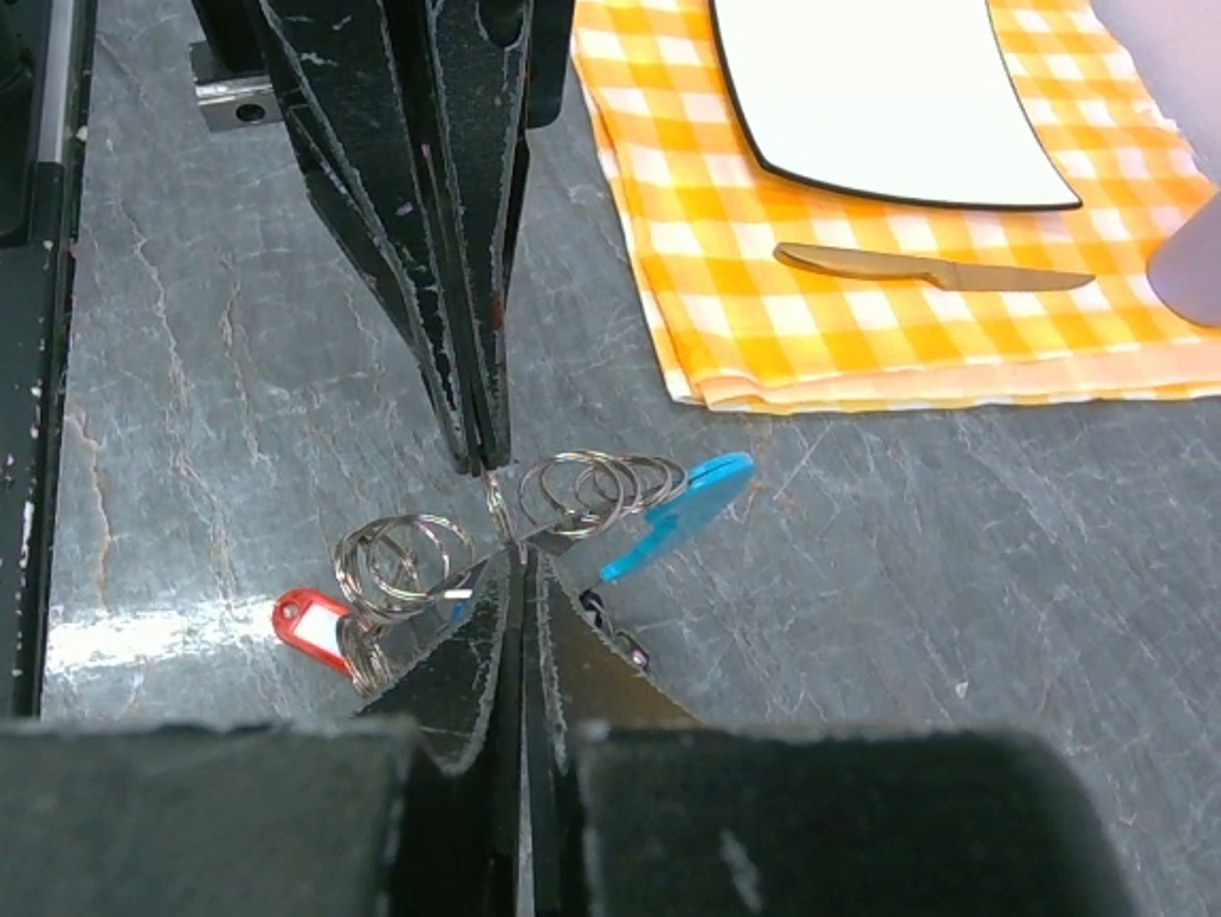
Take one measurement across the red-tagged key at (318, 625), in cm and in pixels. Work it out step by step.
Actual size ≈ 2.1 cm
Endpoints: (305, 651), (332, 600)
Apparent size = √((332 - 305)² + (651 - 600)²) = 58 px
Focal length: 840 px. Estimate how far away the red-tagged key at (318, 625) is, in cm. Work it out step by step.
Depth = focal length × actual size / apparent size = 840 × 2.1 / 58 = 30.4 cm
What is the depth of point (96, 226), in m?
0.375
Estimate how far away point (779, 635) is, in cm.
35.8
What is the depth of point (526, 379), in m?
0.387
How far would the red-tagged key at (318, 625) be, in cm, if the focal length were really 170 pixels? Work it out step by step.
Depth = focal length × actual size / apparent size = 170 × 2.1 / 58 = 6.2 cm
